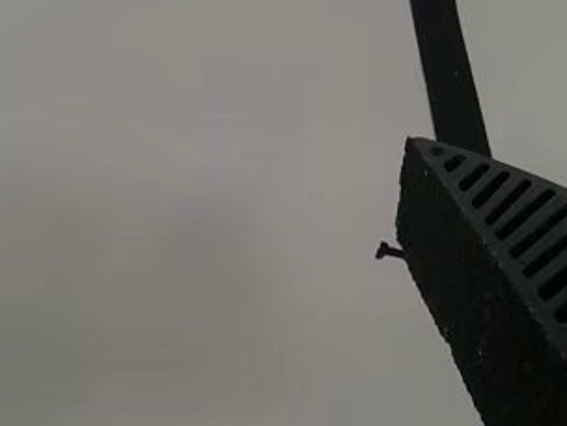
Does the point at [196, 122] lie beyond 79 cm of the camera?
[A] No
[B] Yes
A
